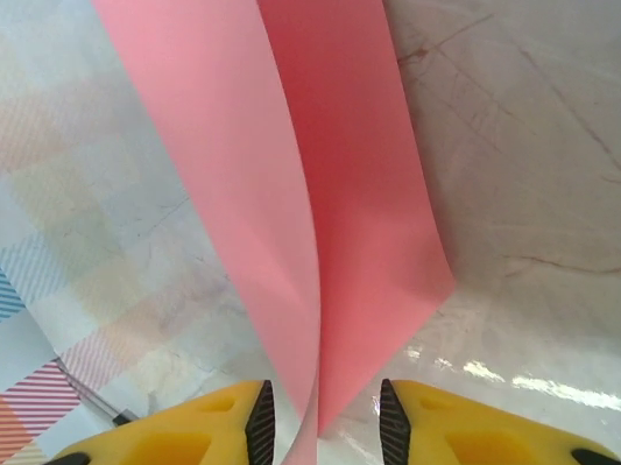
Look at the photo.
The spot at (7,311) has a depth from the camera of 0.619 metres.
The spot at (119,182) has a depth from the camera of 0.204 metres.
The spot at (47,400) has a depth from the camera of 0.661 metres.
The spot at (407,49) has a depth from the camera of 0.086 metres.
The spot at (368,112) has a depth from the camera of 0.096 metres.
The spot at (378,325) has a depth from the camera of 0.129 metres.
